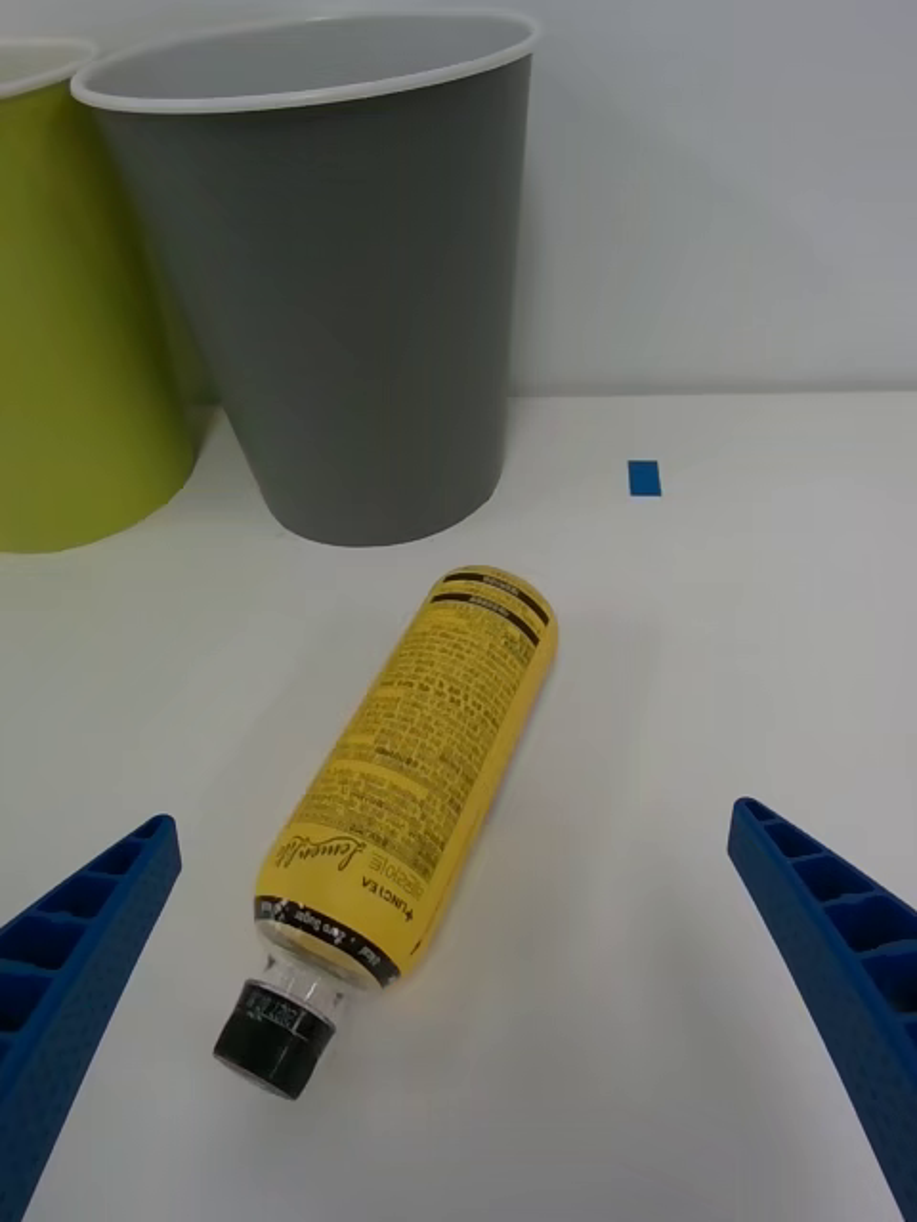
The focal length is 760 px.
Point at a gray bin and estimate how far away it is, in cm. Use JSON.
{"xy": [344, 289], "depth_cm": 32.2}
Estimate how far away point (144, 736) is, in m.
0.354
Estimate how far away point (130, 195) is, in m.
0.326
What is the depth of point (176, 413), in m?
0.482
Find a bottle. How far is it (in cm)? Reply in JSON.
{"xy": [402, 793], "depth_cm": 25.4}
